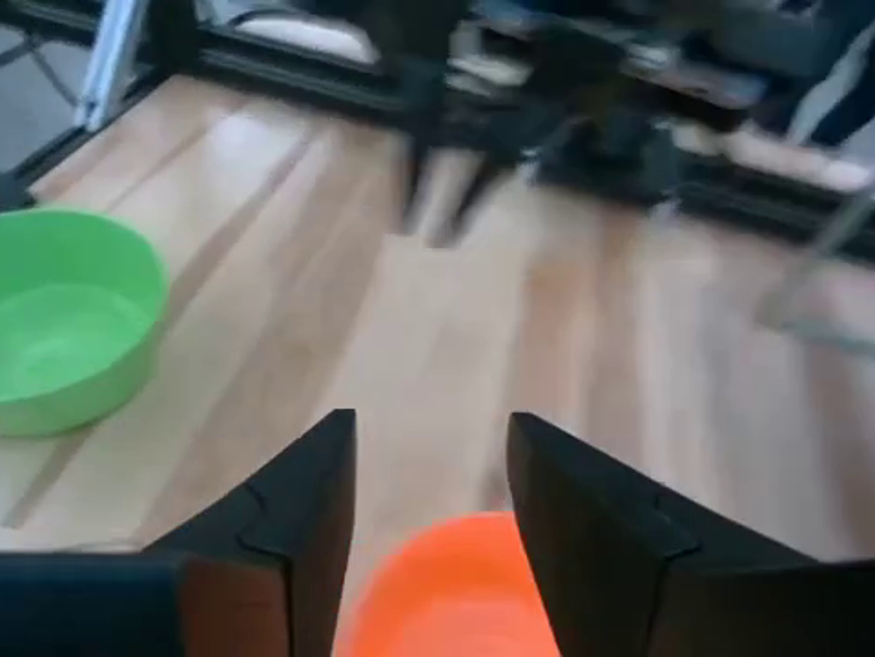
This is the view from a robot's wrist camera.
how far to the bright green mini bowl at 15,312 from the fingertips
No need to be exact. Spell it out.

twenty-eight centimetres

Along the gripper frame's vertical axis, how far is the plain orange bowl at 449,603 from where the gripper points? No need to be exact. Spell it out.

down: thirteen centimetres

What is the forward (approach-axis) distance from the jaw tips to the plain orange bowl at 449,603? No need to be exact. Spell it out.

nine centimetres

